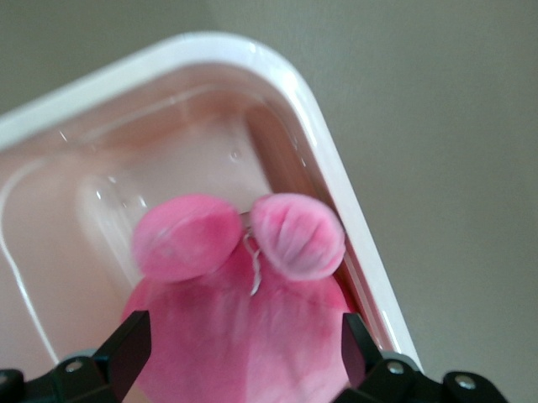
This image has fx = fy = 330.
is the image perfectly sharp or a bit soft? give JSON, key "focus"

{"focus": "a bit soft"}

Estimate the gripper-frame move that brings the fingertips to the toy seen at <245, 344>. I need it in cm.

left by 0.4 centimetres / down by 2.4 centimetres / forward by 1.9 centimetres

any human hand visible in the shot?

No, no hand in view

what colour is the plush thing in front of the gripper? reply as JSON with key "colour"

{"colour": "pink"}

